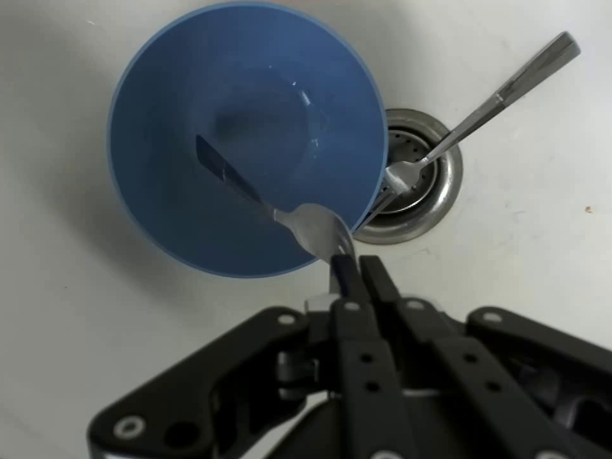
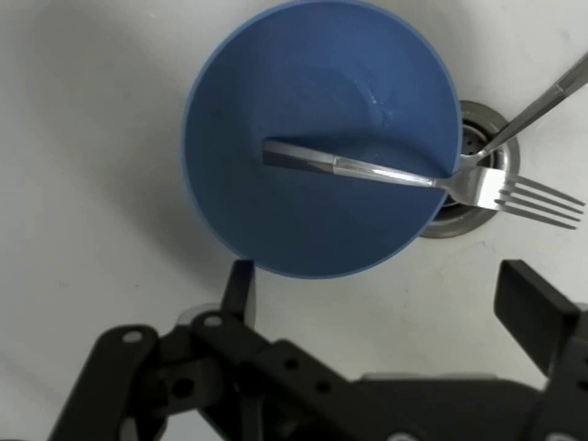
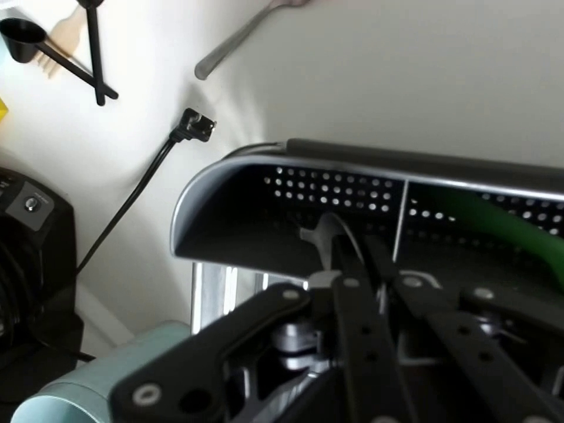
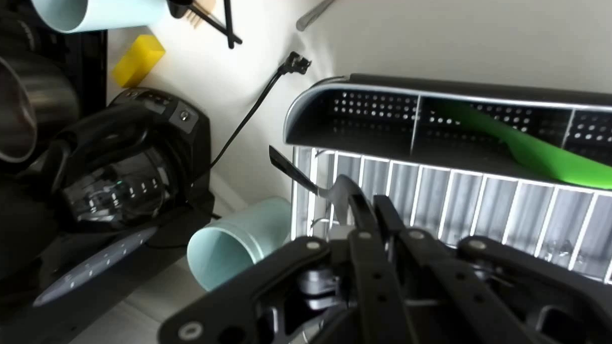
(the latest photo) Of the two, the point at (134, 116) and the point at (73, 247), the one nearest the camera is the point at (73, 247).
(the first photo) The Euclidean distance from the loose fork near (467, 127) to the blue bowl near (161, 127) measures 222 mm.
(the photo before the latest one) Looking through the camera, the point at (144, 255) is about 396 mm away.
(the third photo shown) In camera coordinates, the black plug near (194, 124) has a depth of 327 mm.
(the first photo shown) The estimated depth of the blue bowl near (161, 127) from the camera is 314 mm.
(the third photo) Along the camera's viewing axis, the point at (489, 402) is 75 mm out.
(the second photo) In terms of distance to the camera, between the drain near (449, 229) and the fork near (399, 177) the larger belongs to the drain.
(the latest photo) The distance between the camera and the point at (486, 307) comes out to 84 mm.
